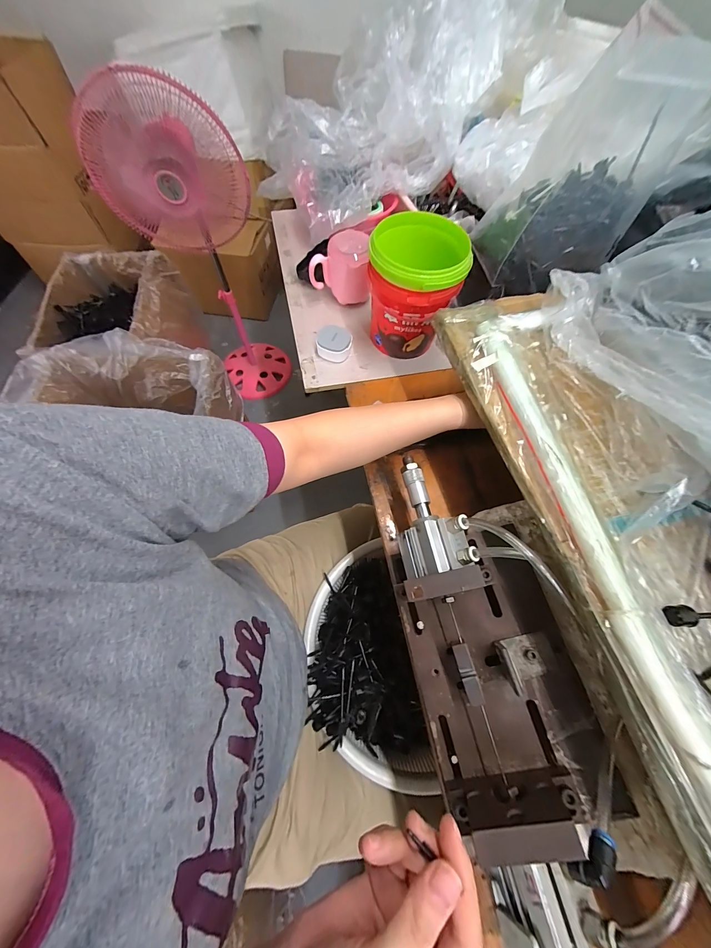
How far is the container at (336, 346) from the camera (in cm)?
51.0
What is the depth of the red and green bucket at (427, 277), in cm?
47.5
